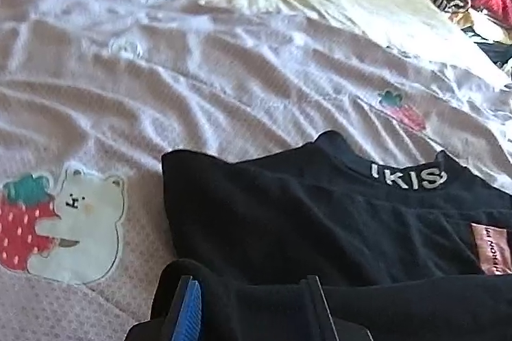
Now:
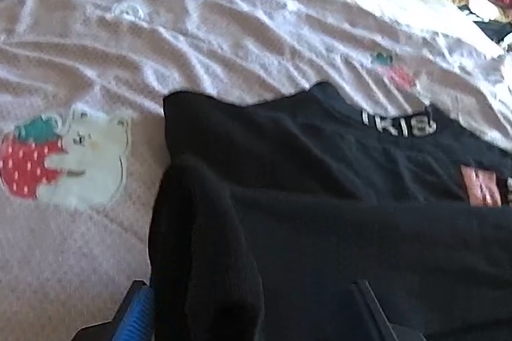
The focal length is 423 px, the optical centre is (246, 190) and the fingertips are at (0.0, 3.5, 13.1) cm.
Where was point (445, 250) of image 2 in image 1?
[458, 334]
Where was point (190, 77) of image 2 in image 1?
[190, 127]
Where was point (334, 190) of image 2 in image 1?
[343, 265]
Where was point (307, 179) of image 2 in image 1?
[315, 254]
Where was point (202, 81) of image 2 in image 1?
[203, 132]
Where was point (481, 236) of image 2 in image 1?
[494, 314]
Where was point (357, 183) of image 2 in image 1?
[367, 254]
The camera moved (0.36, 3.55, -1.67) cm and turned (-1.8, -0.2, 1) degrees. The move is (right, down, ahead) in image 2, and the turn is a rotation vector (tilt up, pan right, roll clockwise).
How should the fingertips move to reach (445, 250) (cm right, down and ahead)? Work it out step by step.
Match in image 1: (458, 334)
Lens distortion: too large to triangulate
Estimated depth ≈ 20.7 cm
Right of the camera ≈ 10.7 cm
Down from the camera ≈ 3.3 cm
From the fingertips = (right, down, depth) − fingertips = (10.7, 3.3, 20.7) − (0.0, 3.5, 13.1) = (10.7, -0.2, 7.6) cm
Between the fingers? no
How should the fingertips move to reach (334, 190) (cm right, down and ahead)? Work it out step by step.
Match in image 1: (343, 265)
Lens distortion: small
Without the rotation = (343, 265) rotated by (1.8, 0.2, -1) degrees = (345, 250)
Shift in y = 250 − 190 = 60 px
Pixels from centre = 250 − 190 = 60 px
Depth = (focal length × move down − pixels from centre × move ahead) ÷ shift = (423 × 3.55 − 60 × (-1.67)) ÷ 60 = (1501.65 − (-100.2)) ÷ 60 = 1601.85 ÷ 60 = 26.7 cm
Right of the camera = (x − centre x) × depth ÷ focal length = (334 − 246) × 26.7 ÷ 423 = 5.6 cm
Down from the camera = (y − centre y) × depth ÷ focal length = (190 − 190) × 26.7 ÷ 423 = 0.0 cm
From the fingertips = (right, down, depth) − fingertips = (5.6, 0.0, 26.7) − (0.0, 3.5, 13.1) = (5.6, -3.5, 13.6) cm
Between the fingers? no
